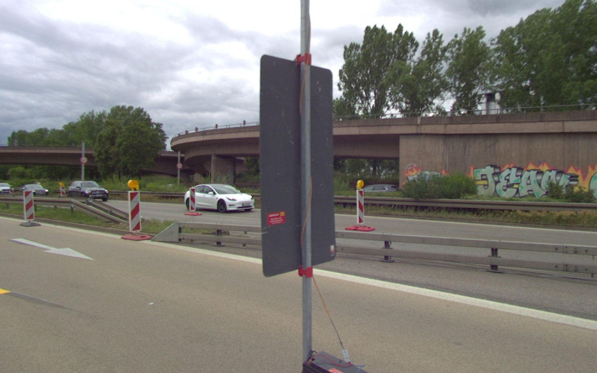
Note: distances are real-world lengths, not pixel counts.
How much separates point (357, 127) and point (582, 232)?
2254cm

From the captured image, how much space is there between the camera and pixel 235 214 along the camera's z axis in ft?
65.0

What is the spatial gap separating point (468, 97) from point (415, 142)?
61.7ft

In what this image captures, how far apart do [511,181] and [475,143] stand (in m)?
3.37

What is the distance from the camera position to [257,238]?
11166 mm

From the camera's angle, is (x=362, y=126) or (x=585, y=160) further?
(x=362, y=126)

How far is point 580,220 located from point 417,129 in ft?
57.0

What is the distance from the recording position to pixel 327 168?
63.4 m

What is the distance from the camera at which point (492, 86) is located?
3875 centimetres

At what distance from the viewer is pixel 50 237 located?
1159 centimetres

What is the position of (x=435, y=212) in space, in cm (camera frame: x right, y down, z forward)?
(548, 101, 1622)

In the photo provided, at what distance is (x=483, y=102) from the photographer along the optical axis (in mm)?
45073

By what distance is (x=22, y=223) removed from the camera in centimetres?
1609

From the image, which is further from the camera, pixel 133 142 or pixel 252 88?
pixel 133 142

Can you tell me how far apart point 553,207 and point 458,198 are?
10.7ft

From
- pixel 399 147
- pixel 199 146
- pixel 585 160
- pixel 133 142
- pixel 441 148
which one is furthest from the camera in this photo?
pixel 133 142

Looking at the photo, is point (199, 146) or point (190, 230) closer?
point (190, 230)

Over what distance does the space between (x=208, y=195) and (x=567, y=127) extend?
20.7m

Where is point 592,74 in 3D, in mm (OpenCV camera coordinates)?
(28887, -10684, 39413)

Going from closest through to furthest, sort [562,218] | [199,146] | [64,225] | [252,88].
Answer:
[252,88] → [562,218] → [64,225] → [199,146]

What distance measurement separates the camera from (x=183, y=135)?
58.1 metres

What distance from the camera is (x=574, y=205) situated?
43.5ft

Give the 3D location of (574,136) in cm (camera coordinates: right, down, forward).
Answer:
(1604, -285, 2343)
